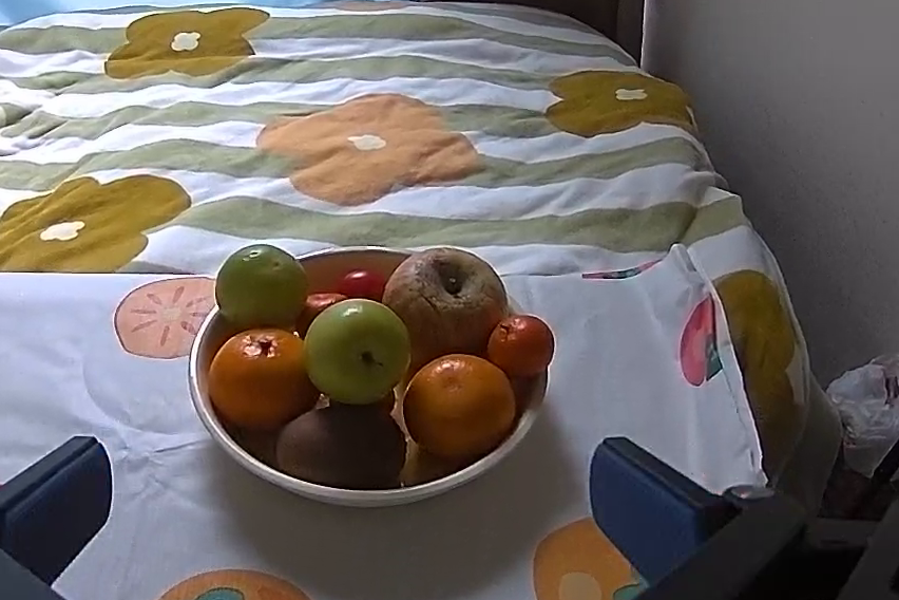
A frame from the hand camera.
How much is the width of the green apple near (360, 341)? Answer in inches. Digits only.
2
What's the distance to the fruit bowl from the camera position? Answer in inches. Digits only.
14
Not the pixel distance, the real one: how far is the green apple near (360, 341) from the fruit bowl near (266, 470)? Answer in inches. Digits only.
3
